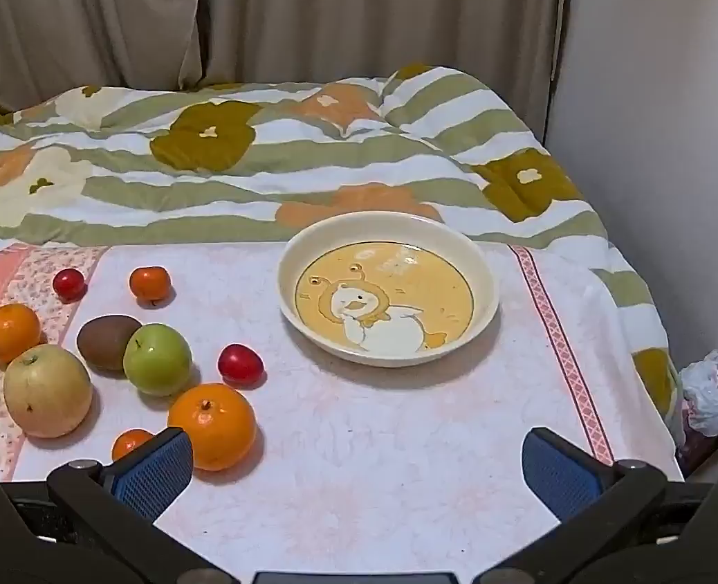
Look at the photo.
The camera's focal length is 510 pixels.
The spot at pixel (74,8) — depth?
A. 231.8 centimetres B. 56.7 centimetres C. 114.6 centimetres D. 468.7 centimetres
C.
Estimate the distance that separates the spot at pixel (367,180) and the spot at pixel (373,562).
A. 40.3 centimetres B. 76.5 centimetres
B.
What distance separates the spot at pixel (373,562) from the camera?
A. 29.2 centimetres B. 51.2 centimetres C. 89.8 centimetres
A.
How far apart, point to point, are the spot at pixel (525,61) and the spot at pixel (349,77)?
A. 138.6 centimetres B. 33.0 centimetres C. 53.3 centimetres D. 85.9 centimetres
C.
